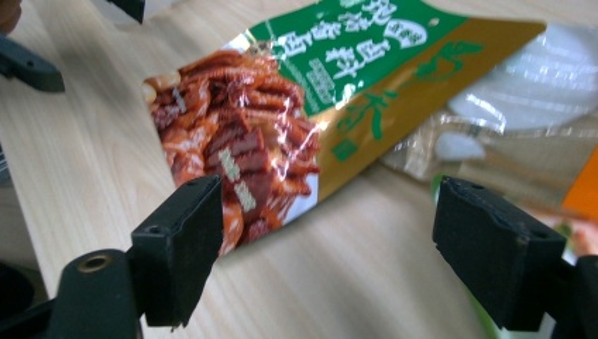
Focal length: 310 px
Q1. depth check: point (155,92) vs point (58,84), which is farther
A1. Point (155,92).

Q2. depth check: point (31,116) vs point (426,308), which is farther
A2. Point (31,116).

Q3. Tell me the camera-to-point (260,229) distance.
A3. 168mm.

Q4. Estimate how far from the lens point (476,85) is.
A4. 172mm.

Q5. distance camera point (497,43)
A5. 179mm.

